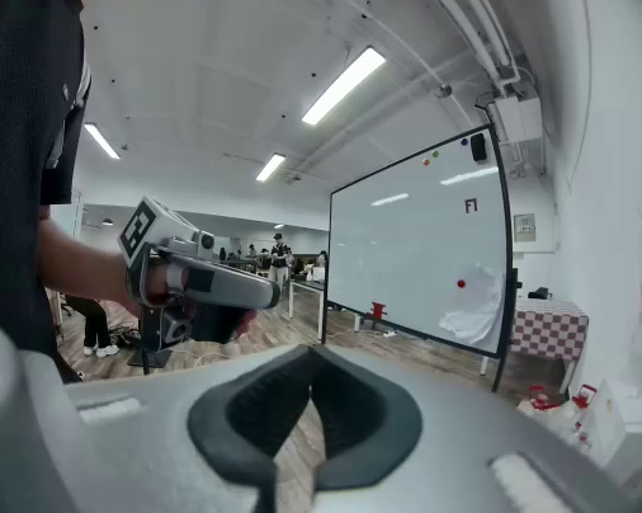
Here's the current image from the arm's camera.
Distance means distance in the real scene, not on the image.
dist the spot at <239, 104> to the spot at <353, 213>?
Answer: about 317 cm
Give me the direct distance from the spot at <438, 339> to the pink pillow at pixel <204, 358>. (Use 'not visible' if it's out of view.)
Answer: not visible
